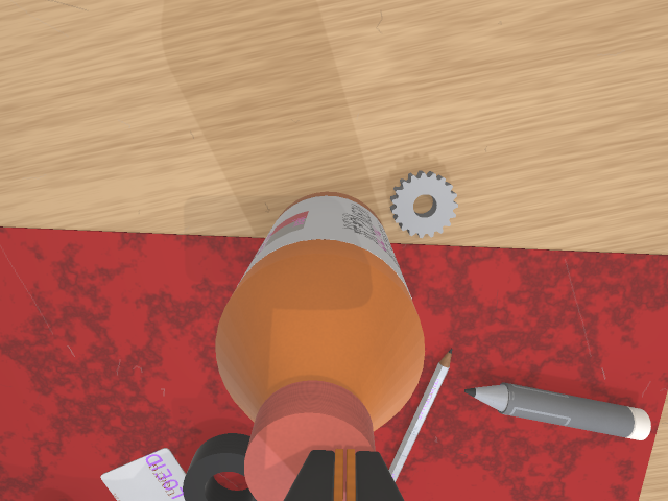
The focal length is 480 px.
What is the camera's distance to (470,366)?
298mm

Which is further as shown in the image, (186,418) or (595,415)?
(186,418)

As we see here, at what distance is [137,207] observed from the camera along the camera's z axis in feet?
0.90

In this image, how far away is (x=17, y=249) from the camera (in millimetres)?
280

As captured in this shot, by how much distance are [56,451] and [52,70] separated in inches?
9.54

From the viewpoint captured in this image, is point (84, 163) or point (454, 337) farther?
point (454, 337)

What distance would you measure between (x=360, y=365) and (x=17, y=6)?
0.26 metres

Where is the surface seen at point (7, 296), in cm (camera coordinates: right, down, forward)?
(-19.8, 2.8, 28.8)

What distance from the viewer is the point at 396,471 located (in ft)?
1.02

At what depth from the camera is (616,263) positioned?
0.913 ft

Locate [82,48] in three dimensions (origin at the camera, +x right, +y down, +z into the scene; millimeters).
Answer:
(-132, -106, 251)

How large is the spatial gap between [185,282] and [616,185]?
0.25 meters

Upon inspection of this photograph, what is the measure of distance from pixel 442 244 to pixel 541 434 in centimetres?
14.7

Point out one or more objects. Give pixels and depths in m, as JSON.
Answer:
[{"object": "pencil", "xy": [421, 414], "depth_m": 0.299}, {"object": "gear", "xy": [436, 211], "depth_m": 0.260}, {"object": "marker", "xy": [565, 410], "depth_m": 0.285}, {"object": "bottle", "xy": [318, 339], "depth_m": 0.128}]

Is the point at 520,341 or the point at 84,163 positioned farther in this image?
the point at 520,341

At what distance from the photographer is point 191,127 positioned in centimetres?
26.1

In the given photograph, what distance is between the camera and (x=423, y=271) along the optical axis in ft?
0.92

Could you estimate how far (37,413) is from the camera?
0.31 metres
